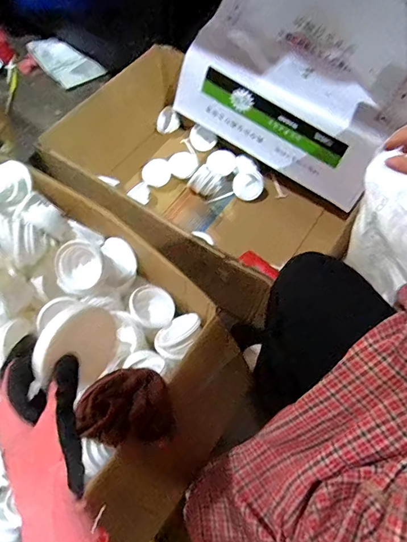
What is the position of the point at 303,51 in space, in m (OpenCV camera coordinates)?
(0.238, -0.523, 0.926)

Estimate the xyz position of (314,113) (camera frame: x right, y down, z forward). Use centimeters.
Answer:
(26.3, -37.6, 92.4)

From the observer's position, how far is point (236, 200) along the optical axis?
108.4cm

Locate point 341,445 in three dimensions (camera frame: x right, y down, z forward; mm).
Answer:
(152, 191, 425)

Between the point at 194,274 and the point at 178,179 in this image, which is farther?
the point at 178,179

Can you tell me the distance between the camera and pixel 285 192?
1091 millimetres

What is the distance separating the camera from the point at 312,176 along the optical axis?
1002 mm

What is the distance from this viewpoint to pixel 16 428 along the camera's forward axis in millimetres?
310

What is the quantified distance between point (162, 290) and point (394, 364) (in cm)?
40.9

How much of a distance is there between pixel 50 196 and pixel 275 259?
614 millimetres

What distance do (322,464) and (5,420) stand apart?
1.074 ft

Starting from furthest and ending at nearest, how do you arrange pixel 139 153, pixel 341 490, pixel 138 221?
pixel 139 153
pixel 138 221
pixel 341 490

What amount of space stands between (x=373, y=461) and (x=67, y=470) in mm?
312

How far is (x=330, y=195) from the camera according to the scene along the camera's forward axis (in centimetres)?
100.7

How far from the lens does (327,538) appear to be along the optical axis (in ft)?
1.292

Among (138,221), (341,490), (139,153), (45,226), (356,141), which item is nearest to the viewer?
(341,490)

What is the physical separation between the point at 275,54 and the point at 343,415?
0.856m

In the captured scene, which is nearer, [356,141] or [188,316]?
[188,316]

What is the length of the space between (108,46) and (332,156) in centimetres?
81.7

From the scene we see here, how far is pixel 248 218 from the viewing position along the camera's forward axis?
108.9cm

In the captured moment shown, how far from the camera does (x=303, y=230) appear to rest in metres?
1.091

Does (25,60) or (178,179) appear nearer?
(178,179)

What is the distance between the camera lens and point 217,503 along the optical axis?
1.775ft
